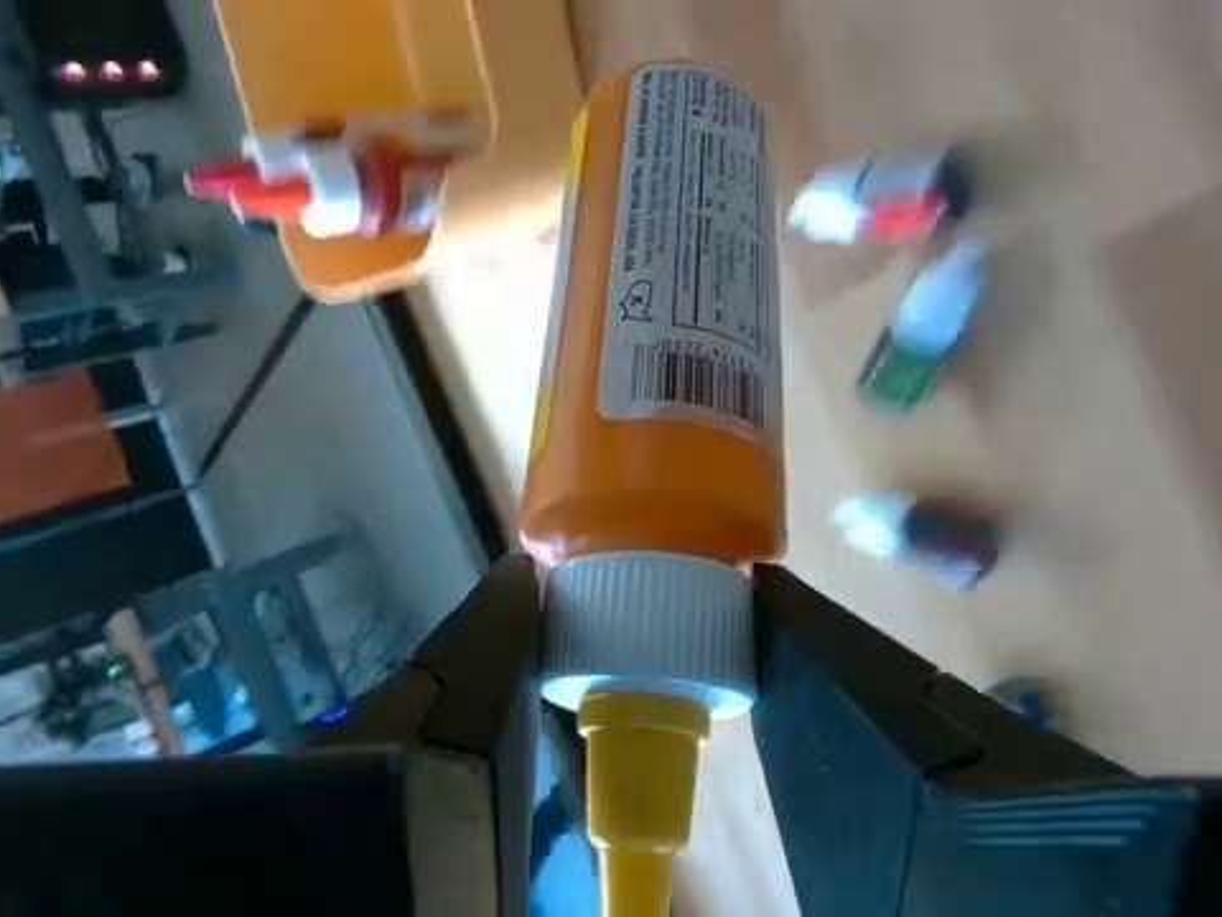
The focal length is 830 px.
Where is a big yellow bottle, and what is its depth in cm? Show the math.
Pixel: (655, 457)
Endpoints: (525, 490), (782, 490)
Apparent size = 782 - 525 = 257 px
Physical size ≈ 3.2 cm
Distance = focal length × physical size / apparent size = 830 × 3.2 / 257 = 10.3 cm
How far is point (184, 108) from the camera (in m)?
3.037
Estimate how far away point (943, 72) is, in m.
0.206
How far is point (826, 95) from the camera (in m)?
0.232
